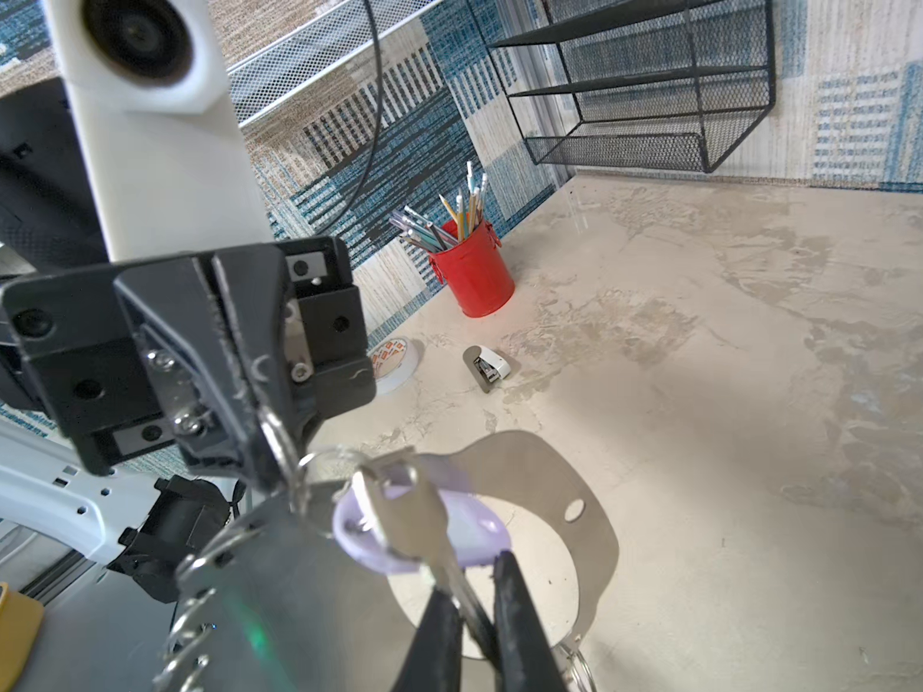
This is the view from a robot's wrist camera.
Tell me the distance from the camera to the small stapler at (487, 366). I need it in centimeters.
48.7
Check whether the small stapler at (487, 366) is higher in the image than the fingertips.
yes
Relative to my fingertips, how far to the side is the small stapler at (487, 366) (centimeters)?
right 0.6
